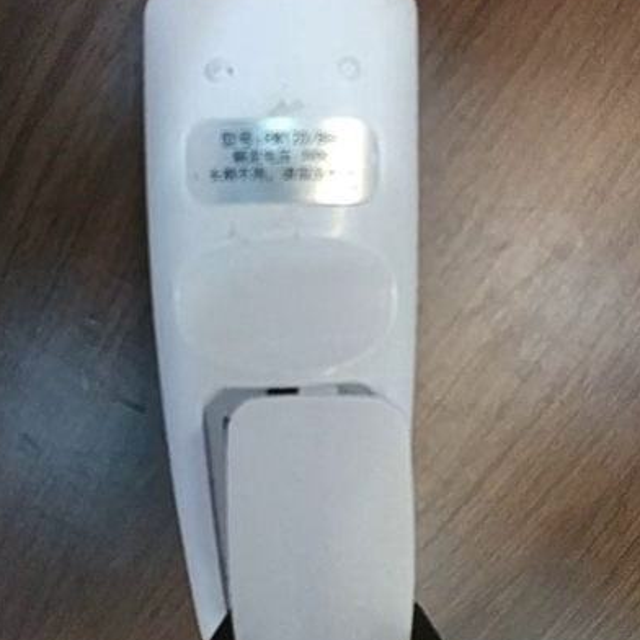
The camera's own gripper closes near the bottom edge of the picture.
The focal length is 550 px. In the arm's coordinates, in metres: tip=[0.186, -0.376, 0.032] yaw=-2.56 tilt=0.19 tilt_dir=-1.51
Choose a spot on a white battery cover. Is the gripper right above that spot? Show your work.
White battery cover: pixel (314, 554)
Where the gripper would land: (314, 547)
Gap right in the image ≈ -0.004 m
Gap up in the image ≈ 0.029 m
Image right, in the arm's axes = (cos(yaw), sin(yaw)) = (cos(-2.56), sin(-2.56)) = (-0.836, -0.549)
Image up, in the arm's axes = (-sin(yaw), cos(yaw)) = (0.549, -0.836)
Move = gap right × image right + gap up × image up = -0.004 × (-0.836, -0.549) + 0.029 × (0.549, -0.836) = (0.019, -0.022) m
Target = tip + move = (0.186, -0.376) + (0.019, -0.022) = (0.205, -0.398) m
Length of the move = √(0.019² + (-0.022)²) = 0.029 m
Lined up (within 0.02 m)? 0.029 ≥ 0.02, so no
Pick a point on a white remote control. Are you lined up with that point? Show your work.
White remote control: pixel (281, 146)
Where the gripper would land: (314, 547)
Gap right in the image ≈ -0.006 m
Gap up in the image ≈ 0.082 m
Image right, in the arm's axes = (cos(yaw), sin(yaw)) = (cos(-2.56), sin(-2.56)) = (-0.836, -0.549)
Image up, in the arm's axes = (-sin(yaw), cos(yaw)) = (0.549, -0.836)
Move = gap right × image right + gap up × image up = -0.006 × (-0.836, -0.549) + 0.082 × (0.549, -0.836) = (0.050, -0.065) m
Target = tip + move = (0.186, -0.376) + (0.050, -0.065) = (0.236, -0.441) m
Length of the move = √(0.050² + (-0.065)²) = 0.082 m
Lined up (within 0.02 m)? 0.082 ≥ 0.02, so no
